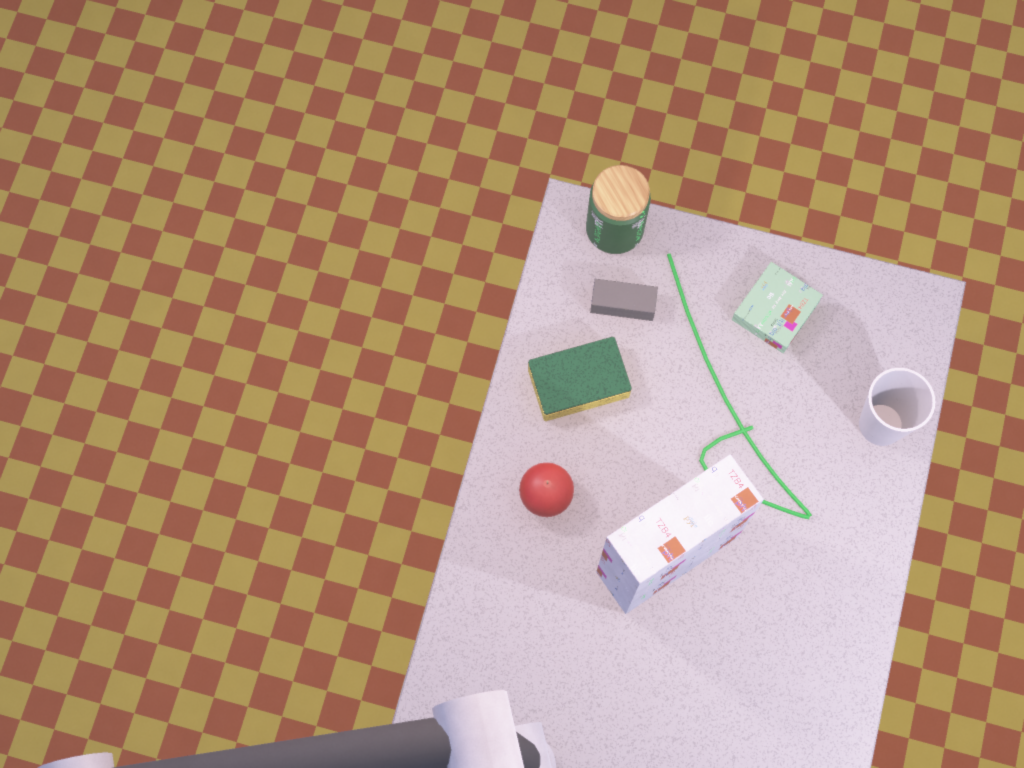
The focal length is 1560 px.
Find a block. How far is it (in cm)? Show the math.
Position in the image: (624, 299)
Endpoints: (592, 295), (655, 304)
Size in pixels = √((655 − 592)² + (304 − 295)²) = 64 px
True size ≈ 8.0 cm
Depth = focal length × true size ÷ size in pixels = 1560 × 8.0 ÷ 64 = 195.0 cm
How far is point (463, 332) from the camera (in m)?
2.684
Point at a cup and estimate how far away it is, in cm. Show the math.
Position in the image: (896, 406)
Endpoints: (859, 425), (928, 383)
Size in pixels = √((928 − 859)² + (425 − 383)²) = 81 px
True size ≈ 9.8 cm
Depth = focal length × true size ÷ size in pixels = 1560 × 9.8 ÷ 81 = 188.7 cm
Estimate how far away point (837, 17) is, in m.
2.873
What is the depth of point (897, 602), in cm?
186.9
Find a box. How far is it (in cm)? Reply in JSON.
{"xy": [677, 533], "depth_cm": 168.6}
